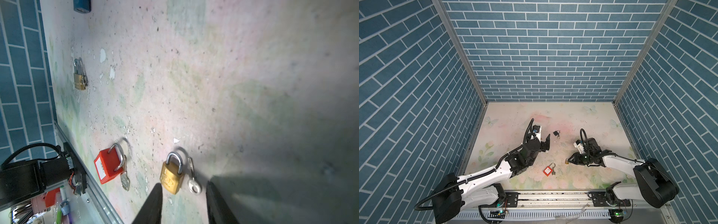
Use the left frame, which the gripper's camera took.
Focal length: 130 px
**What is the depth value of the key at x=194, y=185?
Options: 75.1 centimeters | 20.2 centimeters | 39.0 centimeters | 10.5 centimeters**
10.5 centimeters

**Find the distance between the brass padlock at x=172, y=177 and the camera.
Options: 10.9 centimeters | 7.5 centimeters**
10.9 centimeters

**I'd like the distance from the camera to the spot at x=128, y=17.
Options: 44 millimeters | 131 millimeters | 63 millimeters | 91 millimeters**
131 millimeters

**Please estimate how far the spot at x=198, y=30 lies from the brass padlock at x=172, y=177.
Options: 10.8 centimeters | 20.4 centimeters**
10.8 centimeters

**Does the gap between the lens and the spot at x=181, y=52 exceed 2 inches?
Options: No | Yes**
Yes

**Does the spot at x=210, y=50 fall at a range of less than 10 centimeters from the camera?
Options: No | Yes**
Yes

